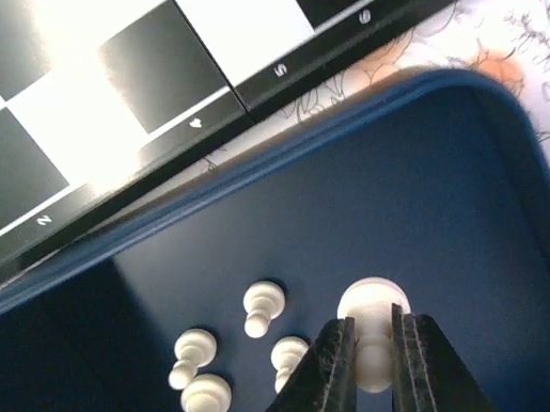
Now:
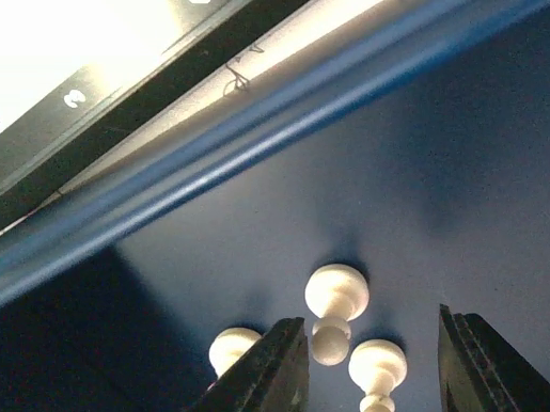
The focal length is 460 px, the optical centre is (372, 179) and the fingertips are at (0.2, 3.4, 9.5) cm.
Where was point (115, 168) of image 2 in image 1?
[130, 215]
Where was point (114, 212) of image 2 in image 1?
[122, 240]
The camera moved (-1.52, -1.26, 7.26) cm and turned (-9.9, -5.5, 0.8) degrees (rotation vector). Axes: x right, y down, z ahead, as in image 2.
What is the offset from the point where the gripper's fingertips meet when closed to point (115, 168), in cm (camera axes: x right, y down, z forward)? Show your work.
Match in image 1: (130, 215)
Lens distortion: small
Corrected for the turn = (130, 215) rotated by (9.9, 5.5, -0.8) degrees = (184, 138)
Parallax in x = 184 - 115 = 69 px
Pixels from centre = 184 - 372 = -188 px
Depth = (focal length × move right - pixels from centre × move ahead) / parallax = (460 × (-1.52) - (-188) × 7.26) / 69 = (-699.2 - (-1364.88)) / 69 = 665.68 / 69 = 9.6 cm
Right of the camera = (x - centre x) × depth / focal length = (115 - 372) × 9.6 / 460 = -5.4 cm
Down from the camera = (y - centre y) × depth / focal length = (168 - 179) × 9.6 / 460 = -0.2 cm
From the fingertips = (right, down, depth) - fingertips = (-5.4, -0.2, 9.6) - (0.2, 3.4, 9.5) = (-5.6, -3.6, 0.1) cm
Between the fingers? no
